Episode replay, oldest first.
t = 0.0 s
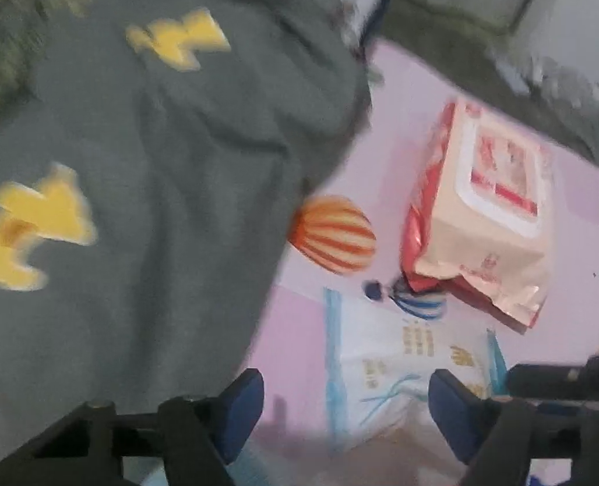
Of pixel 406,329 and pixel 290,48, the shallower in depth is pixel 406,329.
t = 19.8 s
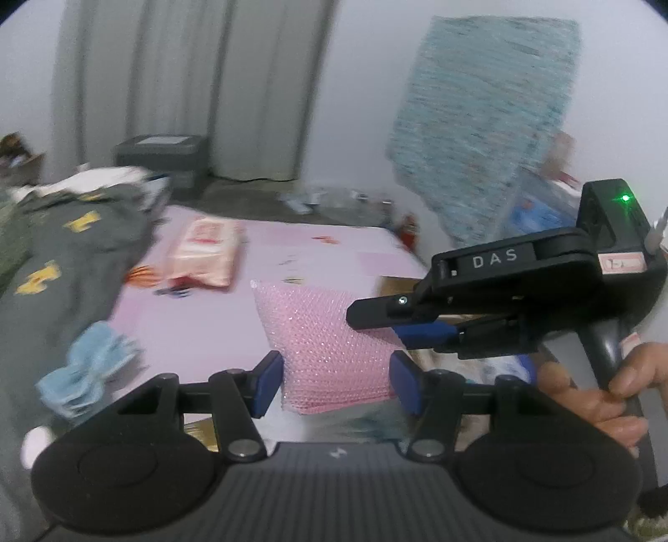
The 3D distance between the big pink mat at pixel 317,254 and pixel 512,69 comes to 125 centimetres.
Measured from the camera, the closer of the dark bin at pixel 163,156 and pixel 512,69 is pixel 512,69.
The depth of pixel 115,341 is 31 centimetres.
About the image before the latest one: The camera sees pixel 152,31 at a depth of 29 centimetres.
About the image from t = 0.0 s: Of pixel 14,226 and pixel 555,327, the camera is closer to pixel 14,226.
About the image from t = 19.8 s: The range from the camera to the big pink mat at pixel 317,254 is 67 centimetres.
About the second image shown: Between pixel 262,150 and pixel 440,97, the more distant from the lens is pixel 262,150.
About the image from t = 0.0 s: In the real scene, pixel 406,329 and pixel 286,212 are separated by 11 centimetres, point to point.
